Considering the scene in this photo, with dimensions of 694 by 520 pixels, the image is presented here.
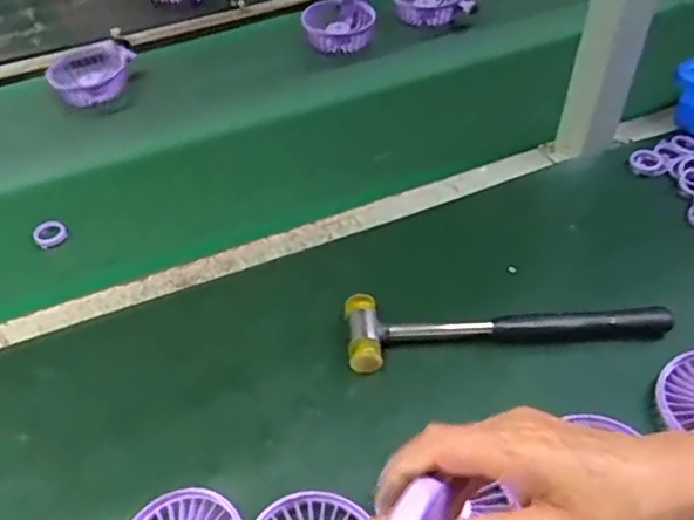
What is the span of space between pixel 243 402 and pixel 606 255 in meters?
0.325

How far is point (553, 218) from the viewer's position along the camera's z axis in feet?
2.057

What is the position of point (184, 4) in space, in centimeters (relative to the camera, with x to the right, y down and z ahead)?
(-21.3, -33.6, 90.8)

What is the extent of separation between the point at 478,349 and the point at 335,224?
18.1 cm

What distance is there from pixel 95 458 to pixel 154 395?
0.059m

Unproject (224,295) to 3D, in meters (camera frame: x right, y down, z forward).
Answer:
(-0.102, 0.030, 0.577)

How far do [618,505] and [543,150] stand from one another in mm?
460

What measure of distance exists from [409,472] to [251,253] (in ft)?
1.071

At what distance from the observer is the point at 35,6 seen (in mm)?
913

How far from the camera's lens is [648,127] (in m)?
0.753

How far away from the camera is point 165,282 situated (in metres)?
0.590

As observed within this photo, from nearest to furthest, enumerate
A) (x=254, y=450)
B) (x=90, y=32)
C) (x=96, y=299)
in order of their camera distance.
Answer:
(x=254, y=450) < (x=96, y=299) < (x=90, y=32)

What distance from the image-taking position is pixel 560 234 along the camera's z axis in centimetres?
61.2

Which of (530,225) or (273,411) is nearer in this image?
(273,411)

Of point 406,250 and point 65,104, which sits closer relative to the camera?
point 406,250

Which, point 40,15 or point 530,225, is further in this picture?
point 40,15

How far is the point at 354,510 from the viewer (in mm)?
447

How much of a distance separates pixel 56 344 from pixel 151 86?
395mm

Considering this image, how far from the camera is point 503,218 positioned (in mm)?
606

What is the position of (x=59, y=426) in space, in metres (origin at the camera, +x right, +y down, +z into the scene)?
(-0.208, 0.121, 0.494)

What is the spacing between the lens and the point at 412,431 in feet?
1.637

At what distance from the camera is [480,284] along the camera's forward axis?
60.7 cm

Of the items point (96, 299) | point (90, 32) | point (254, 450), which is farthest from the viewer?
point (90, 32)
